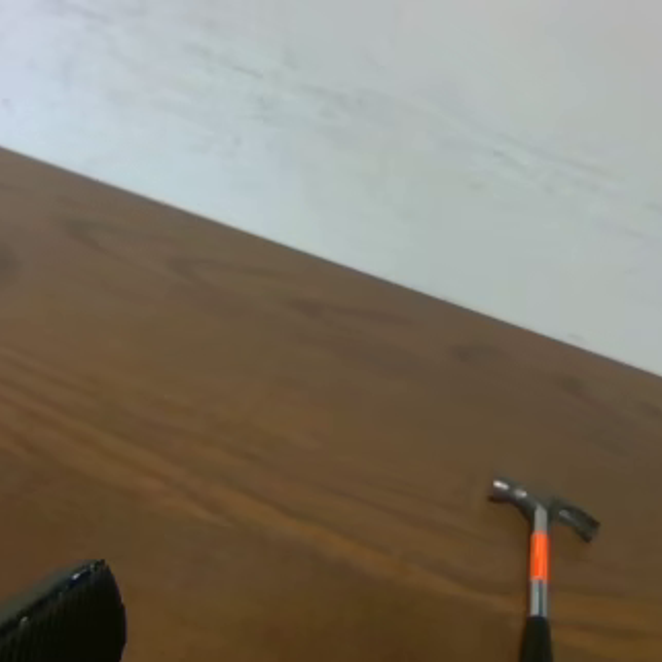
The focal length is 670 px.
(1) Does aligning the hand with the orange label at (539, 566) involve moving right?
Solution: Yes.
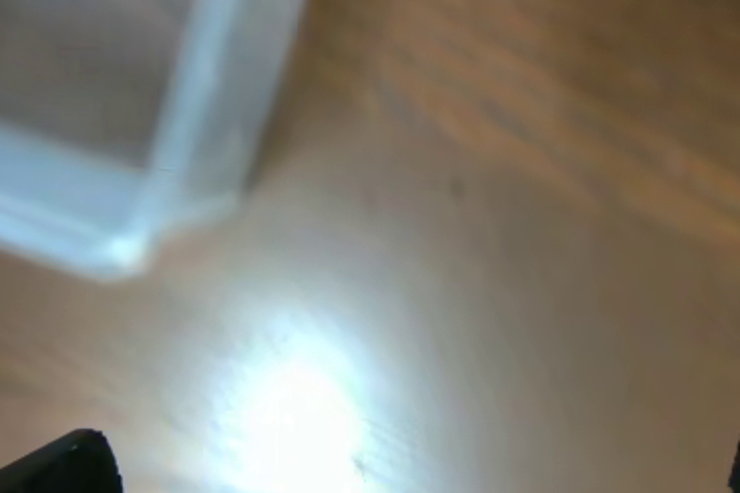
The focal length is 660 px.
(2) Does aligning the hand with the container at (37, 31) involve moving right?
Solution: No.
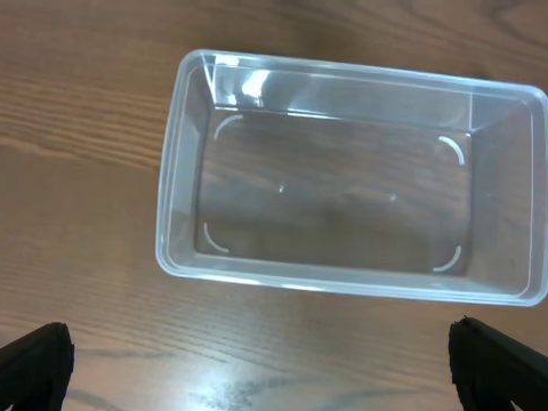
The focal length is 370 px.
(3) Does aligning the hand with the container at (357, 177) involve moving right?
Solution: Yes.
